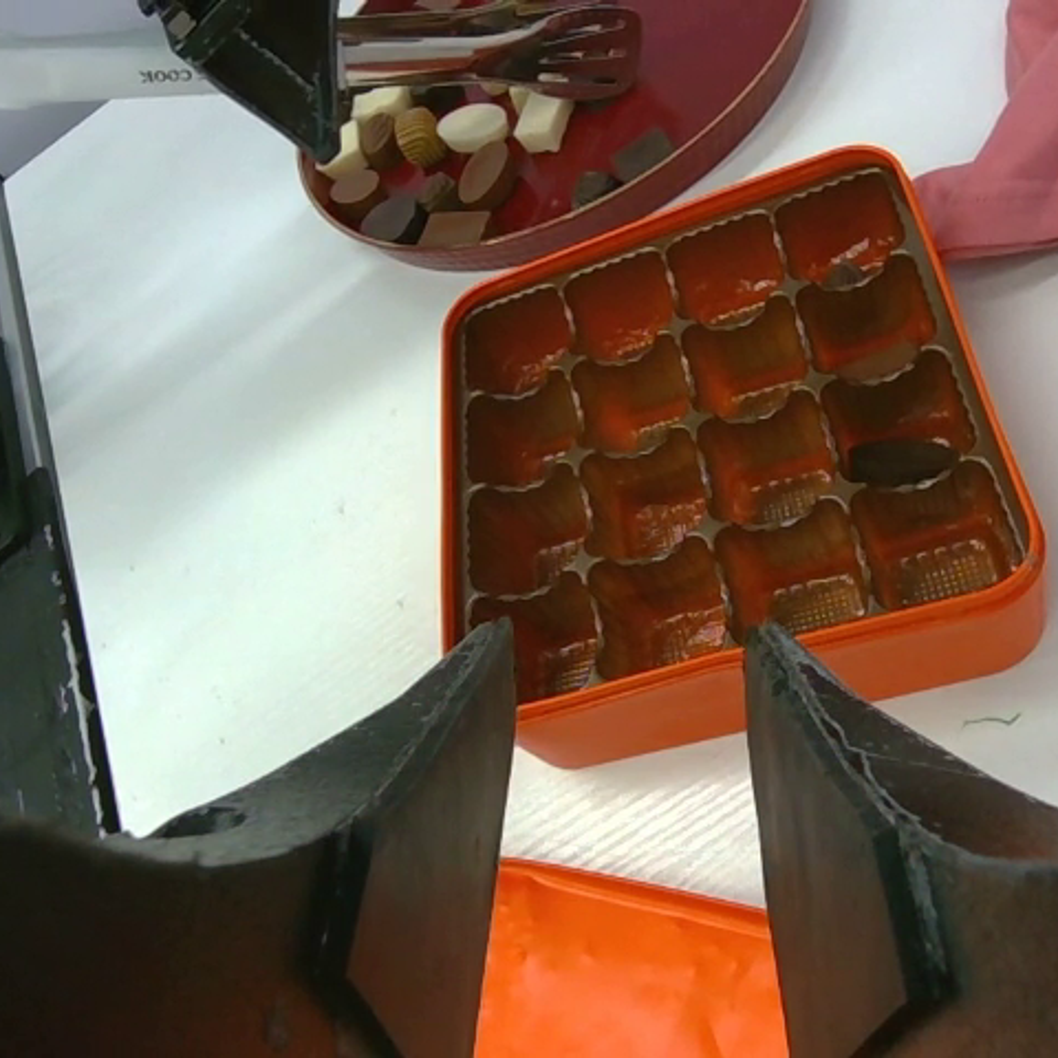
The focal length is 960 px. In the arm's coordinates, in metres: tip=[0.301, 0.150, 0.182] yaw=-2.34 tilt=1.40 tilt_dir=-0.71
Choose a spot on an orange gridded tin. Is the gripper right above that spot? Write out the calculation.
Orange gridded tin: pixel (684, 362)
Spot straight below the gripper: (819, 843)
Gap right in the image ≈ -0.028 m
Gap up in the image ≈ 0.165 m
Image right, in the arm's axes = (cos(yaw), sin(yaw)) = (cos(-2.34), sin(-2.34)) = (-0.696, -0.718)
Image up, in the arm's axes = (-sin(yaw), cos(yaw)) = (0.718, -0.696)
Move = gap right × image right + gap up × image up = -0.028 × (-0.696, -0.718) + 0.165 × (0.718, -0.696) = (0.138, -0.095) m
New position = tip + move = (0.301, 0.150) + (0.138, -0.095) = (0.439, 0.055) m
Length of the move = √(0.138² + (-0.095)²) = 0.168 m
Lined up (within 0.02 m)? 0.168 ≥ 0.02, so no
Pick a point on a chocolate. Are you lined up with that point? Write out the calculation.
Chocolate: pixel (651, 148)
Spot straight below the gripper: (819, 843)
Gap right in the image ≈ -0.046 m
Gap up in the image ≈ 0.309 m
Image right, in the arm's axes = (cos(yaw), sin(yaw)) = (cos(-2.34), sin(-2.34)) = (-0.696, -0.718)
Image up, in the arm's axes = (-sin(yaw), cos(yaw)) = (0.718, -0.696)
Move = gap right × image right + gap up × image up = -0.046 × (-0.696, -0.718) + 0.309 × (0.718, -0.696) = (0.254, -0.182) m
New position = tip + move = (0.301, 0.150) + (0.254, -0.182) = (0.555, -0.032) m
Length of the move = √(0.254² + (-0.182)²) = 0.312 m
Lined up (within 0.02 m)? 0.312 ≥ 0.02, so no
